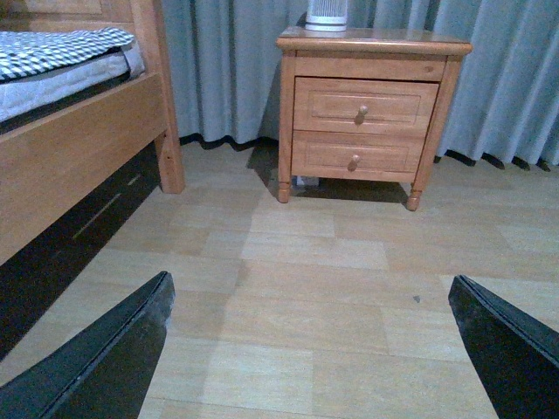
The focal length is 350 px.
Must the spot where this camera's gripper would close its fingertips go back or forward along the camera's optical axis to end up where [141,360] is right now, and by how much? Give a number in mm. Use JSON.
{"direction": "back", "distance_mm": 20}

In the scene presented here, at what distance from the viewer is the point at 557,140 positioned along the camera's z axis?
1290 mm

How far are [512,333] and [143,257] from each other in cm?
88.2

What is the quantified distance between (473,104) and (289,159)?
0.748 m

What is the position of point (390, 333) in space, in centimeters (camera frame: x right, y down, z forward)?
(22.1, 23.6, 68.7)

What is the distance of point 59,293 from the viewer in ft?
2.456

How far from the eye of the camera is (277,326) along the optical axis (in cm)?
69.9

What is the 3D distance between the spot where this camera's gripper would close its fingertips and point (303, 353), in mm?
598

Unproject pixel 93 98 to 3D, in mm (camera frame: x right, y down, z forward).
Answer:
(-368, -231, 687)

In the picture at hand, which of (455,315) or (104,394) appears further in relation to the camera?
(455,315)

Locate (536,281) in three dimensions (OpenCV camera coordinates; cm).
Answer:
(62.1, 16.2, 83.2)

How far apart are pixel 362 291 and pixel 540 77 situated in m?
0.993

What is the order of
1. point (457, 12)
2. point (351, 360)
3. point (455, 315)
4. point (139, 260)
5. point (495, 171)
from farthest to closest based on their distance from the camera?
point (495, 171)
point (457, 12)
point (139, 260)
point (351, 360)
point (455, 315)

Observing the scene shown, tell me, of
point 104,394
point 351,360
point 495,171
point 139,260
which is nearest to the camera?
point 104,394

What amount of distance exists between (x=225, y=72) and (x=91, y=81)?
1.978 ft

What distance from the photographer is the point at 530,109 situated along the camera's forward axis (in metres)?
1.230

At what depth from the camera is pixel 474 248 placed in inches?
37.05

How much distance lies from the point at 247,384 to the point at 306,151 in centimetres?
62.9

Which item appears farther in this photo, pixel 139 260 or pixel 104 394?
pixel 139 260

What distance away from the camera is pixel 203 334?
0.677 m

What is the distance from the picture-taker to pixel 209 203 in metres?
1.089

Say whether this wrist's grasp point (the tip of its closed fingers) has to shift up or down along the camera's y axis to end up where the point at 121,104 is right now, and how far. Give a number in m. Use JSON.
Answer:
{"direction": "up", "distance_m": 0.257}

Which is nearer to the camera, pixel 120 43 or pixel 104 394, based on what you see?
pixel 104 394

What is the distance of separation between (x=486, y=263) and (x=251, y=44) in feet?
3.137

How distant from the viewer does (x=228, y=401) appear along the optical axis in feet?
1.863

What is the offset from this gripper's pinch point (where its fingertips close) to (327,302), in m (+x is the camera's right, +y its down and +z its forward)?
(0.097, 0.169, 0.653)

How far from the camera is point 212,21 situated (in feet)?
3.676
